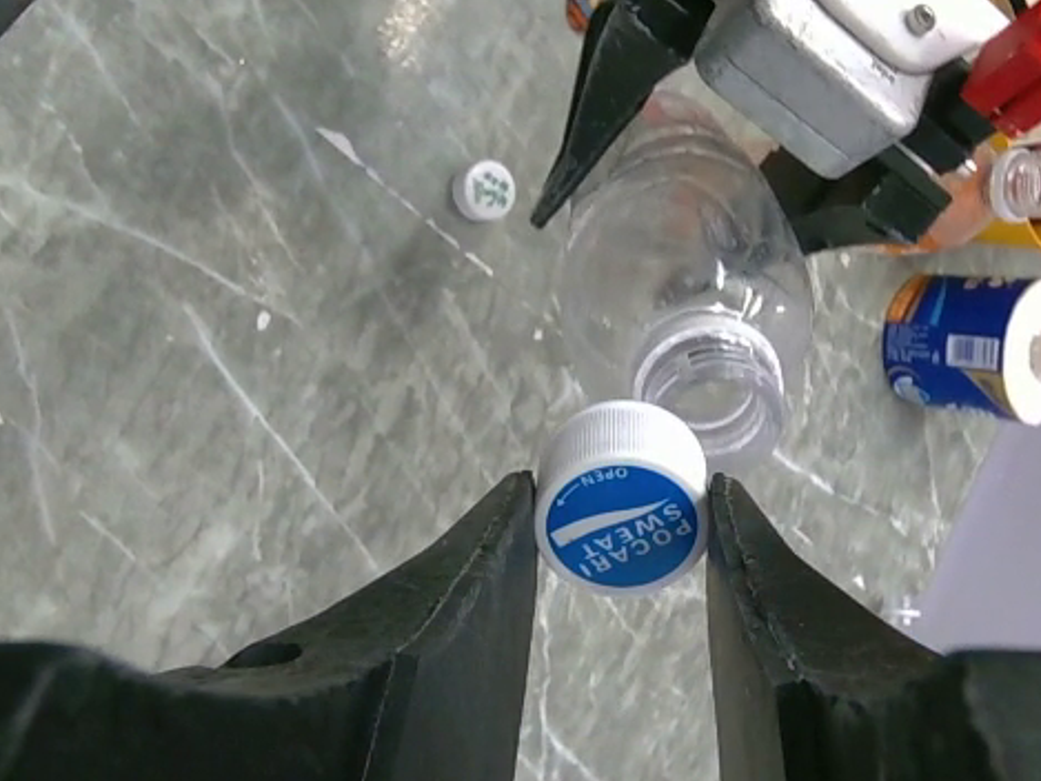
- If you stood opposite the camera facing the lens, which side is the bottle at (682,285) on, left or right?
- left
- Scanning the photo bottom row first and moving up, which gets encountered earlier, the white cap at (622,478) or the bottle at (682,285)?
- the white cap
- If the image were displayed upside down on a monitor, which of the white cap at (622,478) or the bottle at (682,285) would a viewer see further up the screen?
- the white cap
